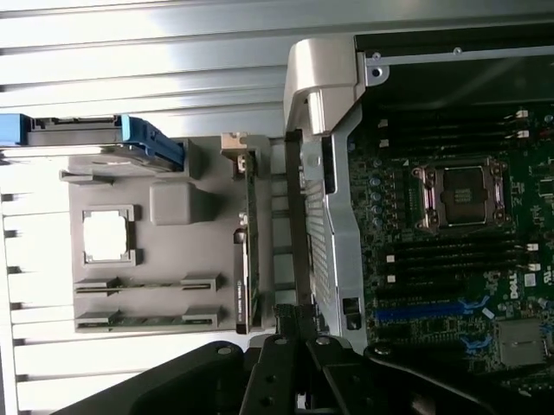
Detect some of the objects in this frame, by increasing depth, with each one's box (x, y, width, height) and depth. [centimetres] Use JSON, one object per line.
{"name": "green motherboard", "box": [349, 104, 205, 288], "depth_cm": 35.1}
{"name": "gray component tray", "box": [69, 137, 205, 195], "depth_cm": 36.1}

